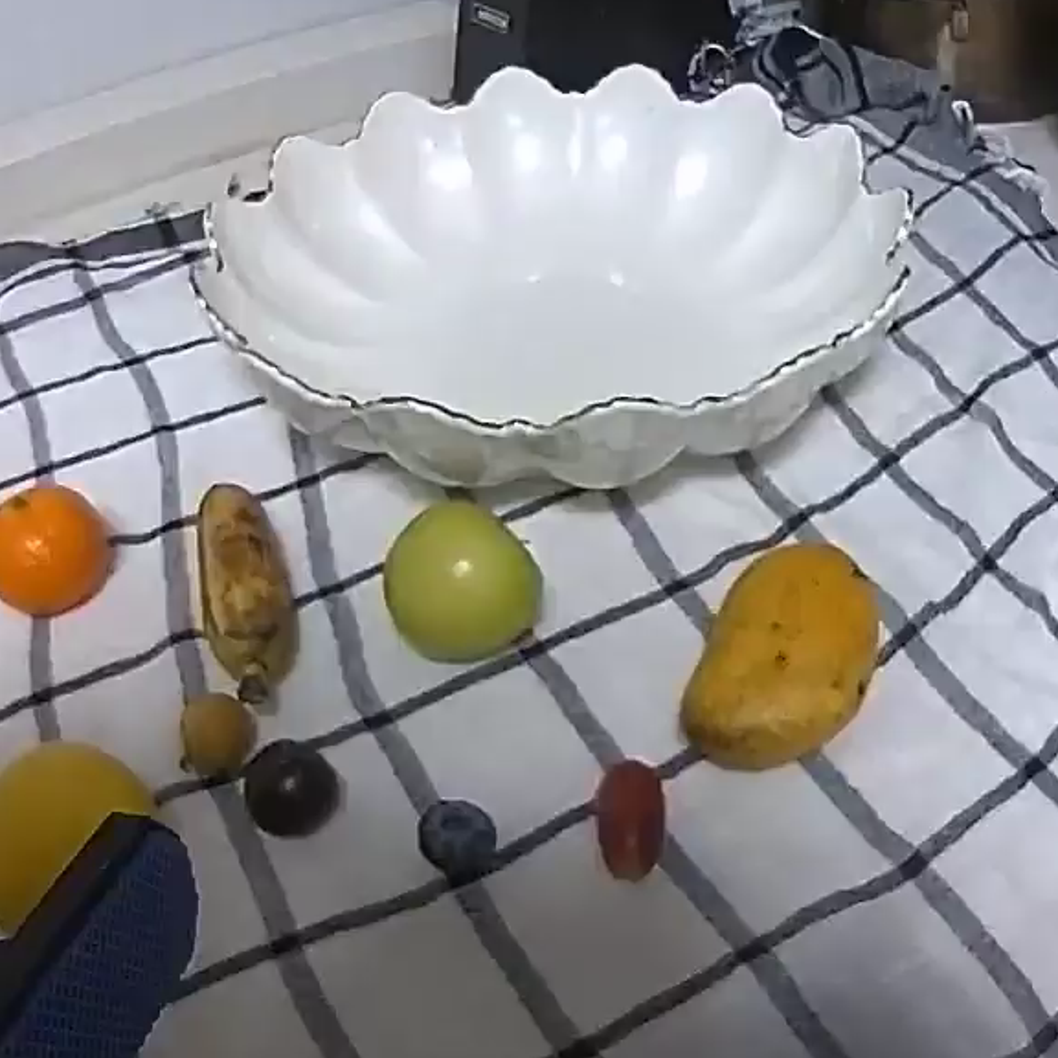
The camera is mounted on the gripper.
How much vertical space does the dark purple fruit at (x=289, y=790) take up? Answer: 2.1 centimeters
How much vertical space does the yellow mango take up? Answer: 3.5 centimeters
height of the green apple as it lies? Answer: 4.4 centimeters
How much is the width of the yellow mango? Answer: 4.8 centimeters
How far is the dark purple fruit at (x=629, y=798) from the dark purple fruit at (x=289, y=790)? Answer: 9.4 centimeters
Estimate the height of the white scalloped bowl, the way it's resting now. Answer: 6.9 centimeters
